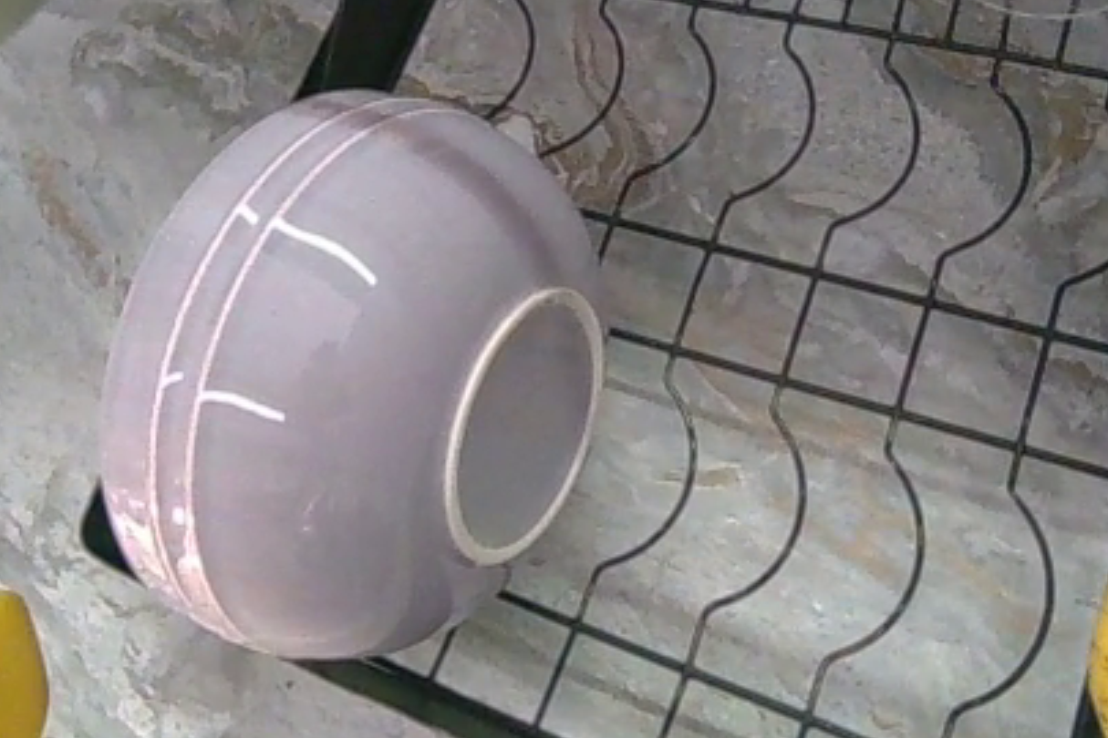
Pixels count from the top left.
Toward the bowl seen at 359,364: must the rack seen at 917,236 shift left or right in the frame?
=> left
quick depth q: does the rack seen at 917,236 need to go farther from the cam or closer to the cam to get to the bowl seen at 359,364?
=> closer
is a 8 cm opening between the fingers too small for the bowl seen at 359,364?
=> Yes.
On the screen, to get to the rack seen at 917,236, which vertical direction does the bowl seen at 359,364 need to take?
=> up
